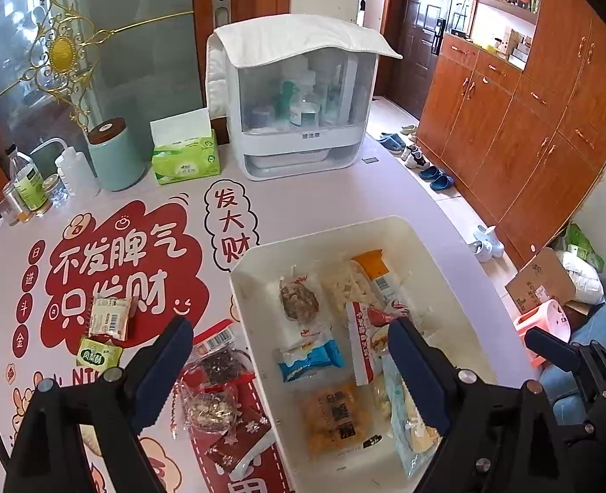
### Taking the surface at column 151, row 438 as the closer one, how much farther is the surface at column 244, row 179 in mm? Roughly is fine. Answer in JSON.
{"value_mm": 284}

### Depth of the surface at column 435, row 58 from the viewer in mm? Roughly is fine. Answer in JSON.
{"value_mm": 1909}

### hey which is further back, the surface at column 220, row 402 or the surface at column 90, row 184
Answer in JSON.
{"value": "surface at column 90, row 184"}

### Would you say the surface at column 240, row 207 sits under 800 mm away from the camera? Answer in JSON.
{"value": true}

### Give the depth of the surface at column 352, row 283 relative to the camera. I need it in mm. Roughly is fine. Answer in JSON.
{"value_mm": 348}

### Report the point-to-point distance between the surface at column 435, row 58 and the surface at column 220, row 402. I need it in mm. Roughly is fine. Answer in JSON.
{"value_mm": 2962}

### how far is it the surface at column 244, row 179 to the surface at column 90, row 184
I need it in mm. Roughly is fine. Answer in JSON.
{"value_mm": 360}

